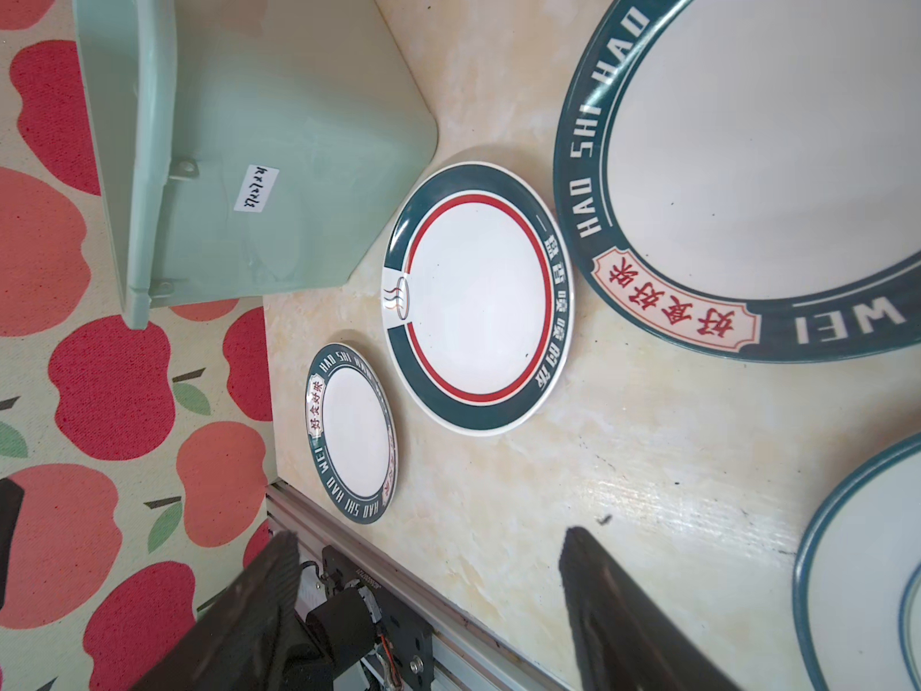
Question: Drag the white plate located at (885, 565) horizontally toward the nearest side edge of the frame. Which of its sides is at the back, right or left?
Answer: left

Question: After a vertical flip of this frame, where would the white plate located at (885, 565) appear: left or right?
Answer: right

